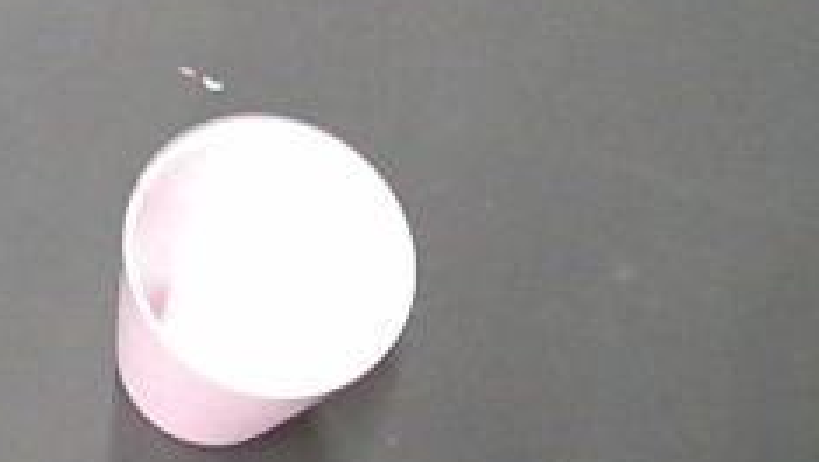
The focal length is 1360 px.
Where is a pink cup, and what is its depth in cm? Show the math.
Position in the image: (267, 236)
Endpoints: (267, 117), (267, 428)
Apparent size = 428 − 117 = 311 px
Physical size ≈ 8.1 cm
Depth = focal length × physical size ÷ apparent size = 1360 × 8.1 ÷ 311 = 35.4 cm
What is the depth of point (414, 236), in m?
0.452
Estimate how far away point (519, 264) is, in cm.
45.7
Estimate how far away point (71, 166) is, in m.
0.431
